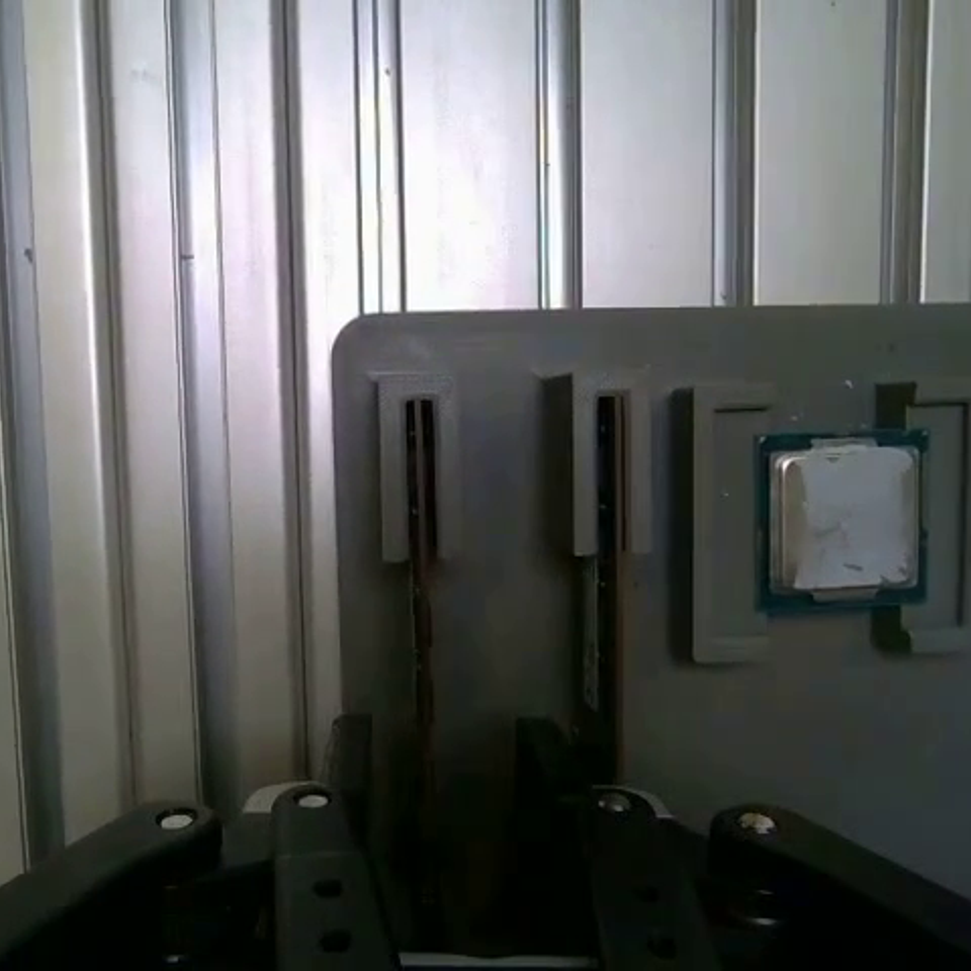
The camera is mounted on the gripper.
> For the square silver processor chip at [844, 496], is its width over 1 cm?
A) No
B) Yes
B
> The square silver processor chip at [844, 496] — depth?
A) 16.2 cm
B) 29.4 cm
A
